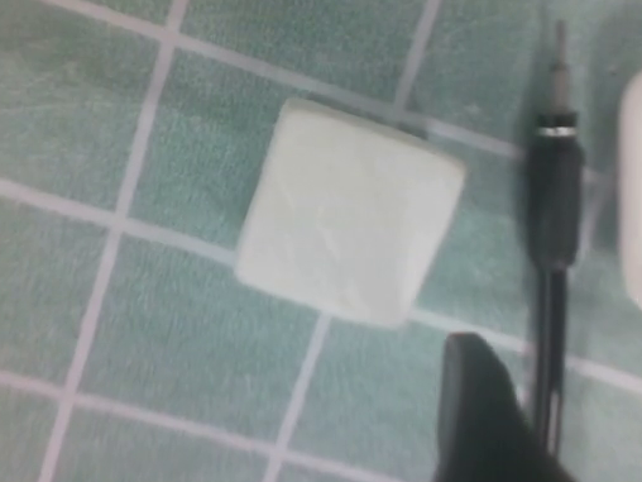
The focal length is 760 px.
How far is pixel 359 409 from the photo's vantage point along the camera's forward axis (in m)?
0.228

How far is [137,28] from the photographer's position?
216 millimetres

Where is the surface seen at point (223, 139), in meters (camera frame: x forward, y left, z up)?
(0.220, 0.028, 0.029)

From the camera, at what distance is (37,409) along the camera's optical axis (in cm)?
22.0

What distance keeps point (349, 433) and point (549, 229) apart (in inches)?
3.25

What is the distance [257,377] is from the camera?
221 mm

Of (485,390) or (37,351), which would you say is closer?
(485,390)

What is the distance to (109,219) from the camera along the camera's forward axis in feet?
0.715

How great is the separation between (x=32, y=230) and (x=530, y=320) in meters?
0.144

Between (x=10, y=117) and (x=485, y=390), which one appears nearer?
(x=485, y=390)

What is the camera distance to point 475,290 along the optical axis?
0.719 ft

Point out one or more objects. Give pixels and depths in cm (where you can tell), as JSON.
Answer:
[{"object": "white block", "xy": [349, 214]}, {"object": "thin black precision driver", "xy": [554, 252], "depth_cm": 21.2}]

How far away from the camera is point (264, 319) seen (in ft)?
0.730

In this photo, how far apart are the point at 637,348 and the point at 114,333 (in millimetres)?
150

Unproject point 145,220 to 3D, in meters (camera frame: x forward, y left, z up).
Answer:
(0.219, 0.050, 0.006)

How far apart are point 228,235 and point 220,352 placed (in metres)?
0.034

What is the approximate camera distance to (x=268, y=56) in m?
0.220
